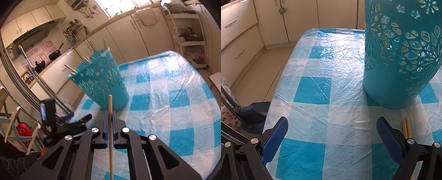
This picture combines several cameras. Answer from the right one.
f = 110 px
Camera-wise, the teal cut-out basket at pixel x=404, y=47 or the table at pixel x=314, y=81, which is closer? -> teal cut-out basket
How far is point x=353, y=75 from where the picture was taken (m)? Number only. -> 0.194
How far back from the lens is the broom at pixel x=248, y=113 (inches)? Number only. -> 14.7
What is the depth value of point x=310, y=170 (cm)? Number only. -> 9.8
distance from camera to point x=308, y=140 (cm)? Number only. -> 12.2
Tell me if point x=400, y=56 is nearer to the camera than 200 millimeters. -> Yes
